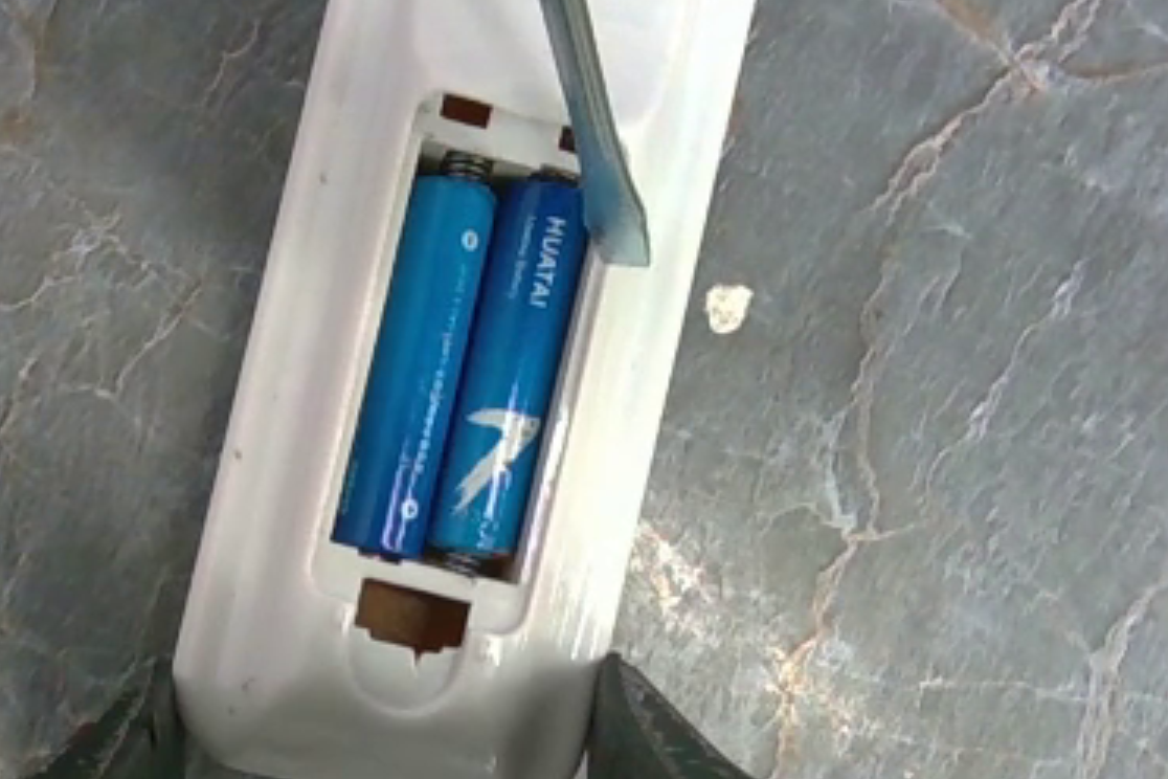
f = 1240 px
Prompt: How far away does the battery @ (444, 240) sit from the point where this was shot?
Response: approx. 139 millimetres

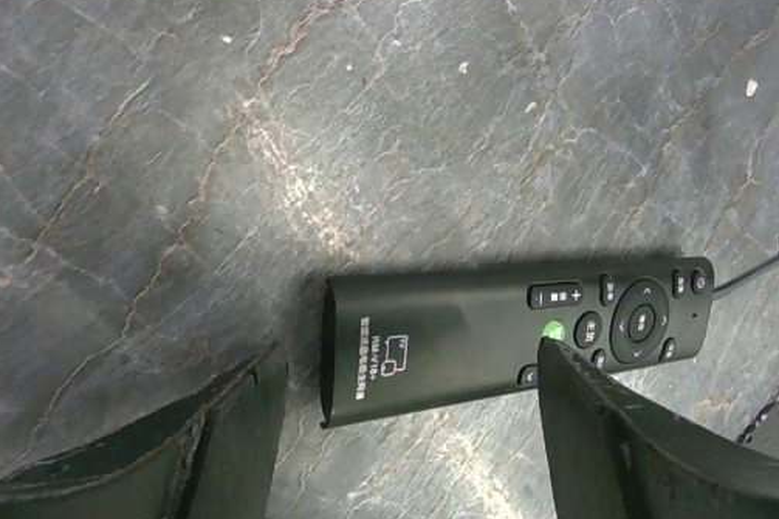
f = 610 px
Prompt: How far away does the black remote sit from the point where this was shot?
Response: approx. 157 millimetres

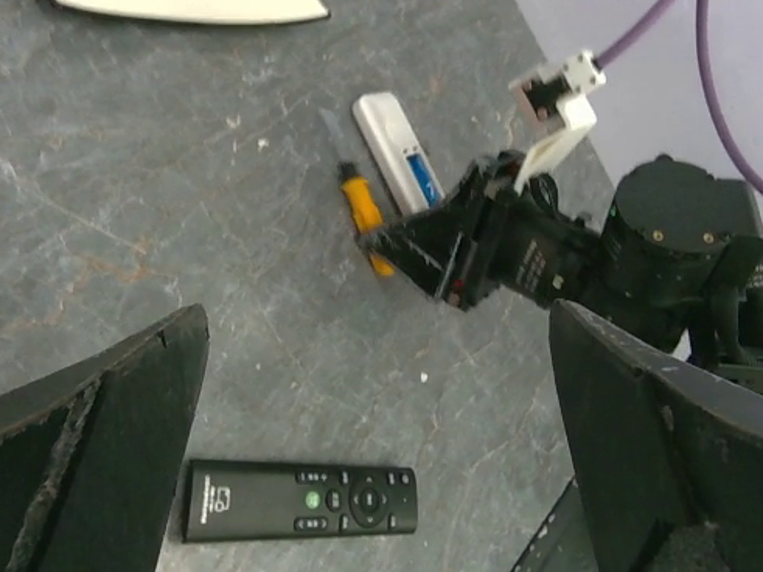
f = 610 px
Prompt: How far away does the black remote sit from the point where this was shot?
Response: approx. 310 millimetres

